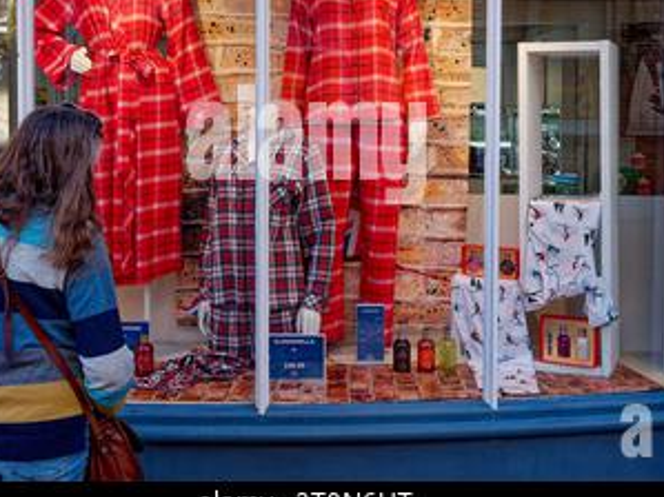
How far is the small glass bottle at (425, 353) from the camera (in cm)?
418.8
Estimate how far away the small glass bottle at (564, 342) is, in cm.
419.9
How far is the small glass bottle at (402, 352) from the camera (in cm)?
419.5
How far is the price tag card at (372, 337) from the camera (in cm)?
434.4
